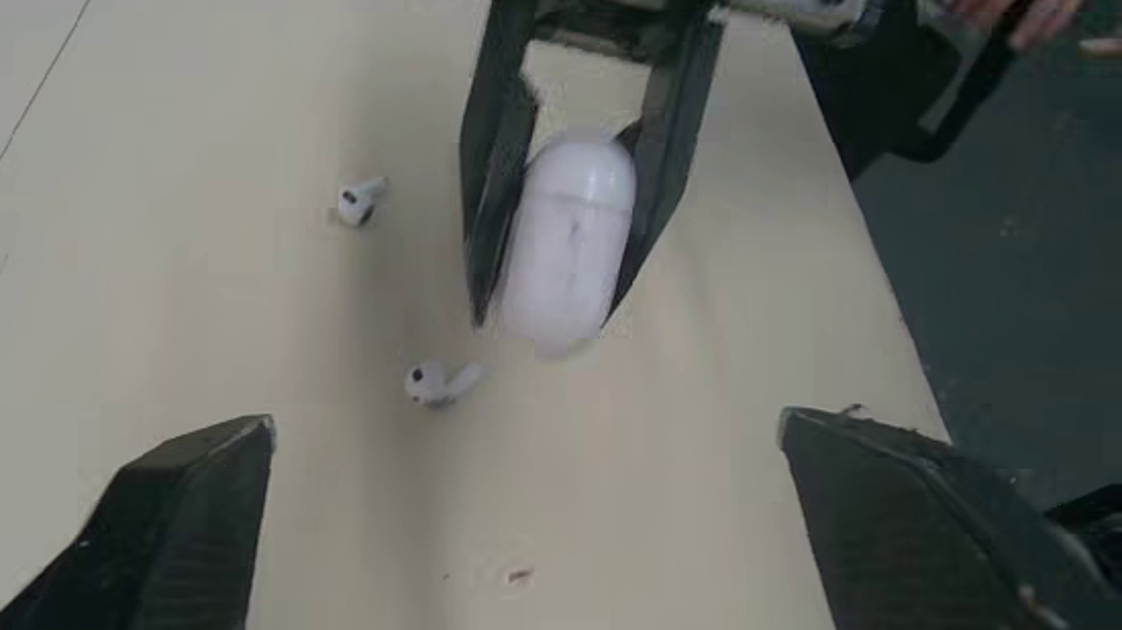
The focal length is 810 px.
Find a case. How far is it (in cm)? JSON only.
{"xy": [568, 239], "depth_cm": 14.5}
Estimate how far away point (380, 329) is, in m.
0.273
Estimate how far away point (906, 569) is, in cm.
7.3
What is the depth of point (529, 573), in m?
0.232
